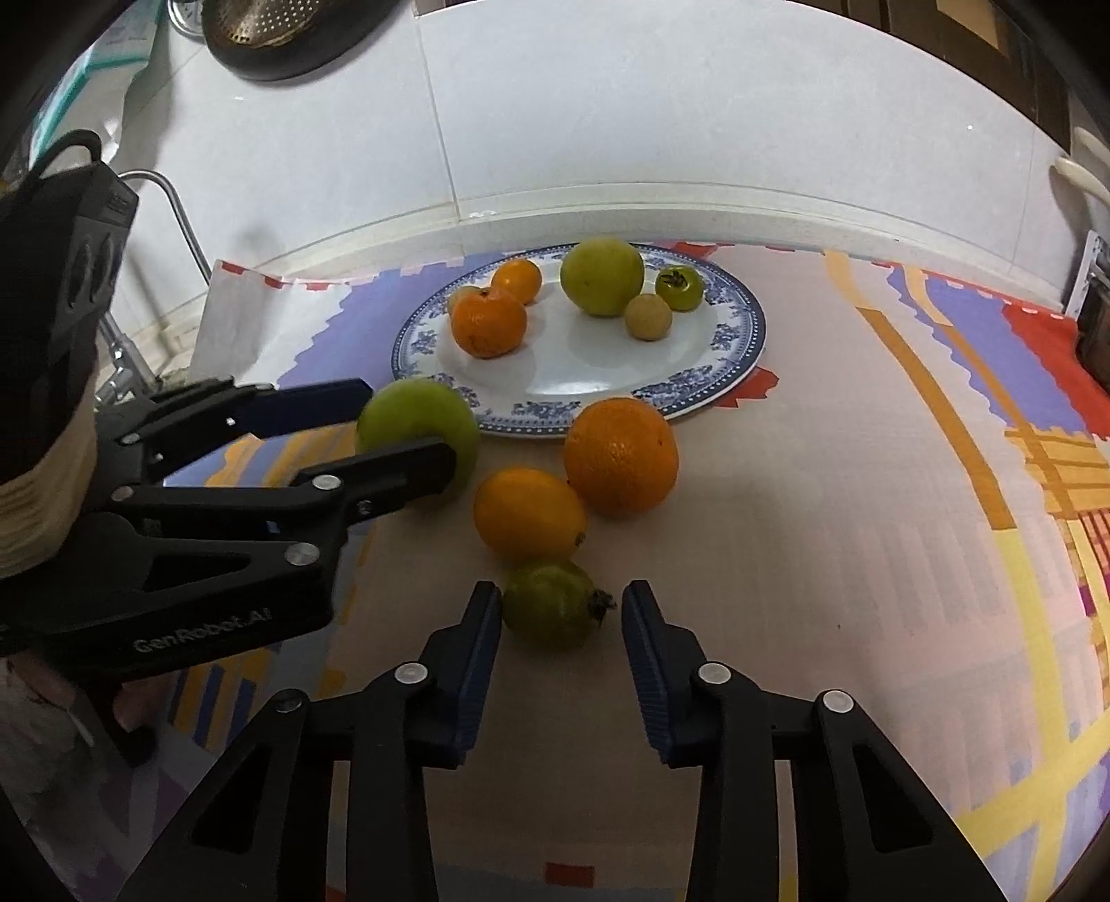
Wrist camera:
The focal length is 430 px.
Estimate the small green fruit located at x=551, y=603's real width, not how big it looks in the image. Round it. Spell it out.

Three centimetres

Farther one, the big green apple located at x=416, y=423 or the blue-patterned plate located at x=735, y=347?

The blue-patterned plate

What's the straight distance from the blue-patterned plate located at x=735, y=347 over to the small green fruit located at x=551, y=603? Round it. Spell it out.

Sixteen centimetres

